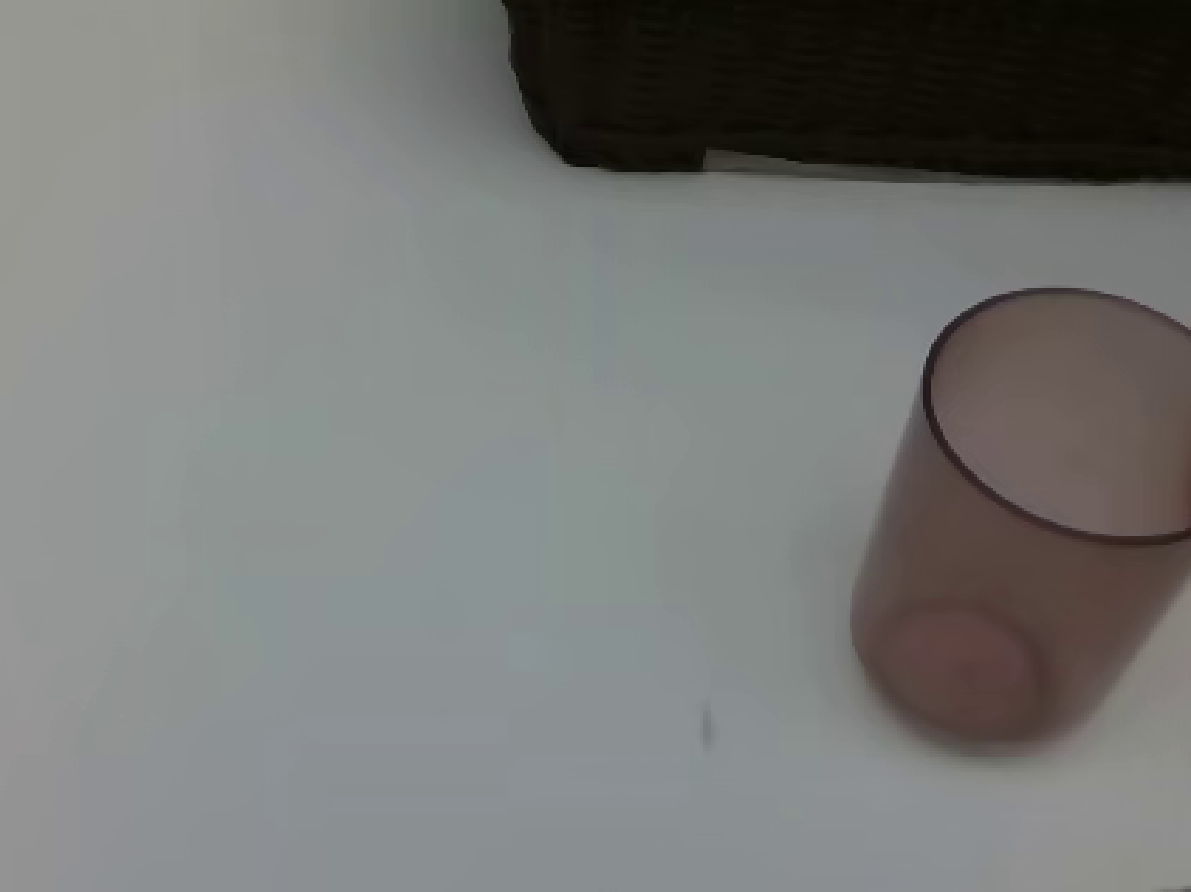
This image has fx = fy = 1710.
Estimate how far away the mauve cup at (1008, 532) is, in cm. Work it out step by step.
Real size ~ 11.2 cm
Endpoints: (890, 696), (1164, 320)
Size in pixels = sqrt((1164 - 890)**2 + (696 - 320)**2) = 465 px
Distance = focal length * real size / size in pixels = 1710 * 11.2 / 465 = 41.2 cm
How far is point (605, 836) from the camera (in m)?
0.417
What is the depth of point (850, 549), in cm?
47.5
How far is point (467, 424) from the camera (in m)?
0.497
